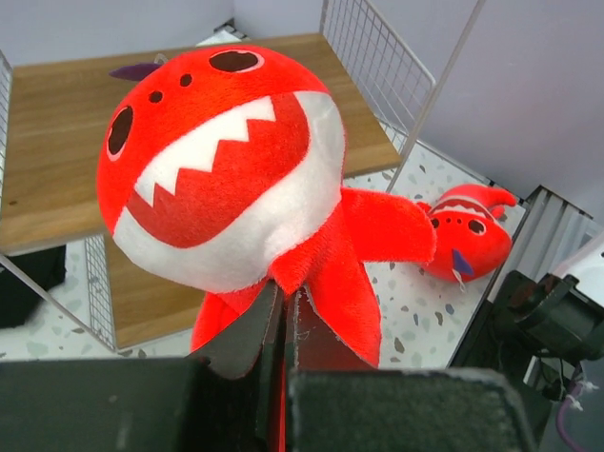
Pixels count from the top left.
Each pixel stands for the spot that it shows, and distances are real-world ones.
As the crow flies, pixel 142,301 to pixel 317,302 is 387 mm.
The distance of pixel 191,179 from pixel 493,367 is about 488 mm.
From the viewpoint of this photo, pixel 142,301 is 462 mm away.
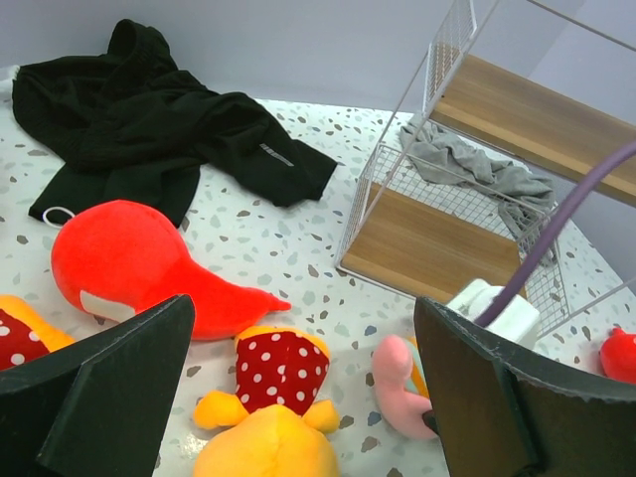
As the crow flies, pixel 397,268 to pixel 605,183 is 258 mm.
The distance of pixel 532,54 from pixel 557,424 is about 1033 mm.
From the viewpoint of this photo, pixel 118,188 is 456 mm away.
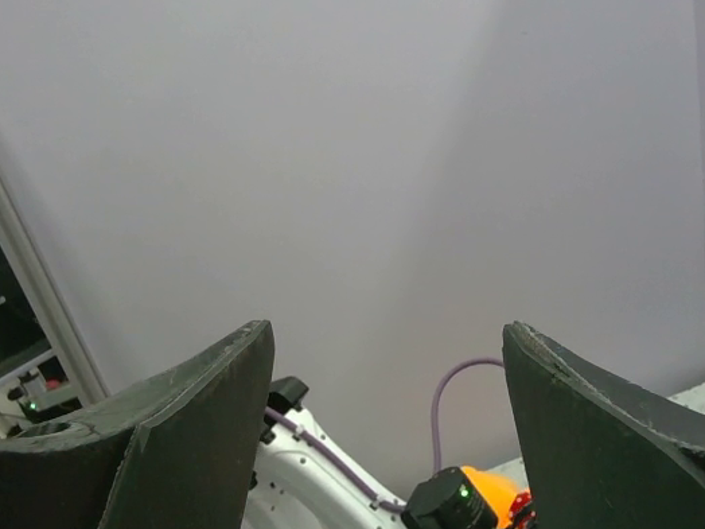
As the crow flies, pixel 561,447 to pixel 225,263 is 715 mm.
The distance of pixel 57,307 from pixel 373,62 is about 543 mm.
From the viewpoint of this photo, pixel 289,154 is 744 mm away.
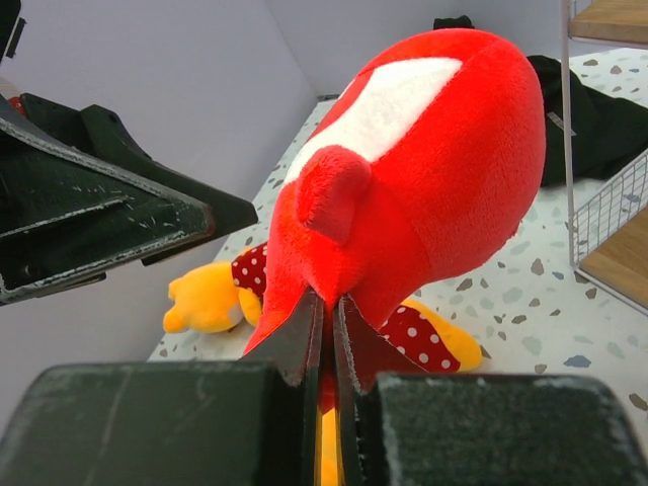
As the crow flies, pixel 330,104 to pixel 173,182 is 672 mm.
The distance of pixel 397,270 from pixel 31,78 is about 561 mm.
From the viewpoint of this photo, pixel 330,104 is 835 mm away.
